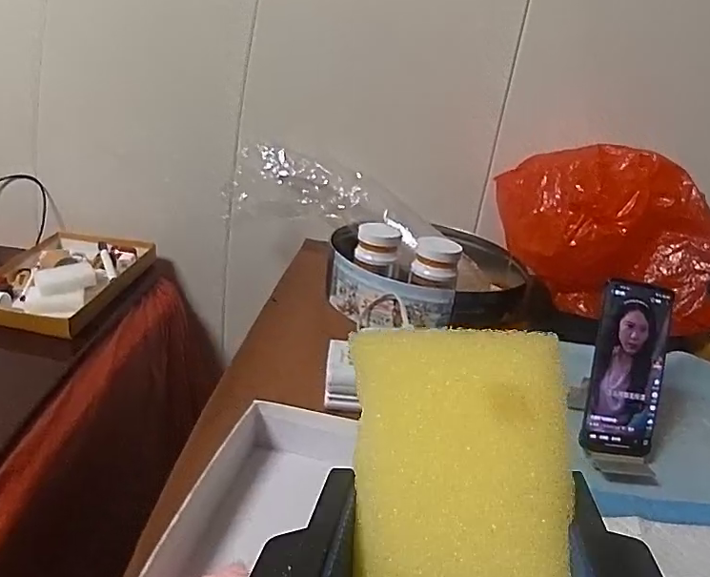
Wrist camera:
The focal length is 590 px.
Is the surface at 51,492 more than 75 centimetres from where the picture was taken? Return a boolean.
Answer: false
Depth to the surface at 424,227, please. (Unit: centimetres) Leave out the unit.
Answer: 76.5
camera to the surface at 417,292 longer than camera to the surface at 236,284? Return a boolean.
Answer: false
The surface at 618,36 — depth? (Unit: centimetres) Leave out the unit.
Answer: 76.3
